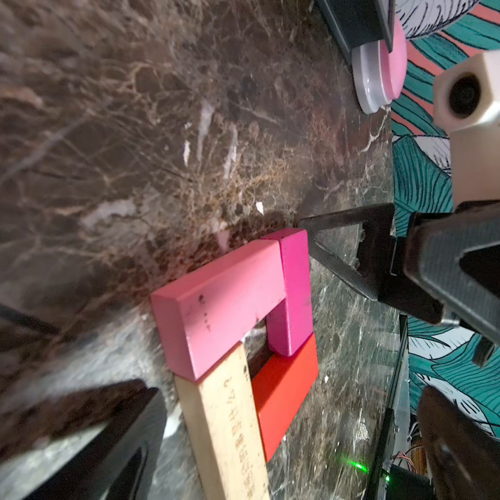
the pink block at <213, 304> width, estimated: 3 cm.
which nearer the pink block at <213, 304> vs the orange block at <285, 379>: The pink block.
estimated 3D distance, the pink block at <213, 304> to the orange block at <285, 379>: 7 cm.
